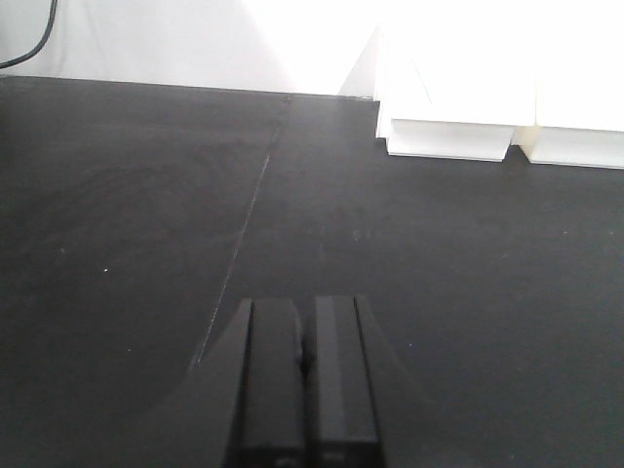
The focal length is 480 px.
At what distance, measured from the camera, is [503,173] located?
521 mm

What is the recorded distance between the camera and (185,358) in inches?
11.66

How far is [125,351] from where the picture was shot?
0.980 ft

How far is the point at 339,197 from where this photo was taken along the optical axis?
0.47 metres

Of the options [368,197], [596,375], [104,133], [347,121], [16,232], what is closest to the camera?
[596,375]

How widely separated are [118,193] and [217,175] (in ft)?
0.33

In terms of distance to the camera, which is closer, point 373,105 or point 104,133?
point 104,133

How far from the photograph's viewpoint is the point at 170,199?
455 mm

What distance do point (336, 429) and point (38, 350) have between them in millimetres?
284

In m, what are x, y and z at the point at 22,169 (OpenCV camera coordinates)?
(-0.286, -0.044, 0.498)

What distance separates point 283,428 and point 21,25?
2.752 feet

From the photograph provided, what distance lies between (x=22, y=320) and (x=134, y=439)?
301 millimetres

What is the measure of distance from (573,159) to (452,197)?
6.66 inches

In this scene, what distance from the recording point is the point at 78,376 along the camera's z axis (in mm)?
282

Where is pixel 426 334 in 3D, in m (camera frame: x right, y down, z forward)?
(0.084, 0.082, 0.321)

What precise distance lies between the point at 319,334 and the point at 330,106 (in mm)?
619

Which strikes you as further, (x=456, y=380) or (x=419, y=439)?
(x=456, y=380)

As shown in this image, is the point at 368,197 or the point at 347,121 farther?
the point at 347,121

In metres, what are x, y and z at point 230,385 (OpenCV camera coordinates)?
(-0.012, 0.029, 0.080)

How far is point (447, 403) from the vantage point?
0.28m

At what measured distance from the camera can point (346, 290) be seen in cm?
35.6

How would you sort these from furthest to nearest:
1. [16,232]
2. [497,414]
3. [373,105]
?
[373,105] → [16,232] → [497,414]

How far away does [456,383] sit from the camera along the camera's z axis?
28.8cm
